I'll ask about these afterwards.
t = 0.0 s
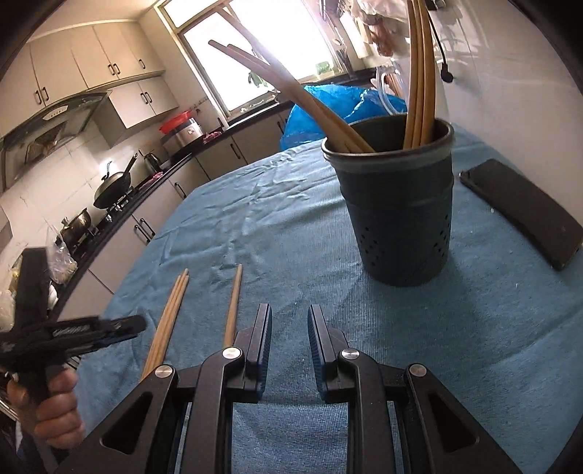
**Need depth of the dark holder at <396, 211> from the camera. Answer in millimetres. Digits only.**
105

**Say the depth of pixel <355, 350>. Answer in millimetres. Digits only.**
79

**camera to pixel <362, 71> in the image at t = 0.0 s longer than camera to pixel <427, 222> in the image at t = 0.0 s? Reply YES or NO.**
YES

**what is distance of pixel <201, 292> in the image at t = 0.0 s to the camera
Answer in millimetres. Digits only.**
239

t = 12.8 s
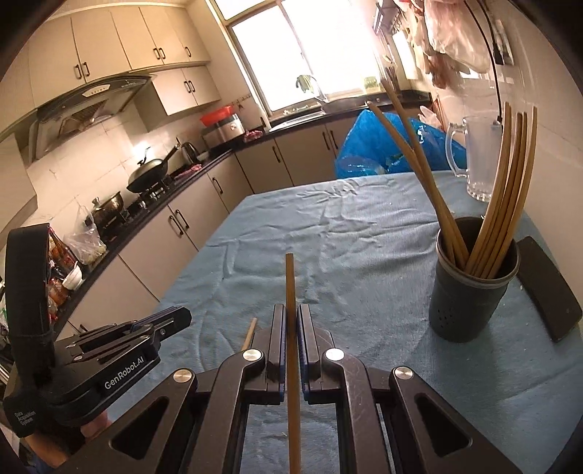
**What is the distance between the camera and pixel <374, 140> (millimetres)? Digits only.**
649

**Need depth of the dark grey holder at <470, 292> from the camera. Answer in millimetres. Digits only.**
123

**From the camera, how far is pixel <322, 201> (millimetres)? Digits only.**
483

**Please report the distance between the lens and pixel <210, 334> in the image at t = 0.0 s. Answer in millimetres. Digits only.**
188

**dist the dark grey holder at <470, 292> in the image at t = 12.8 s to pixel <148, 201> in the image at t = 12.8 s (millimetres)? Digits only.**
1381

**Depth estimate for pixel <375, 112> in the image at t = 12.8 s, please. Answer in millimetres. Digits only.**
140

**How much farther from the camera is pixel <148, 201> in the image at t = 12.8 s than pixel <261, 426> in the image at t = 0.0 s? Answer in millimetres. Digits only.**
976

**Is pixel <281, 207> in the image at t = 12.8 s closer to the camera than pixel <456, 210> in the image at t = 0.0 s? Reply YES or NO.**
NO

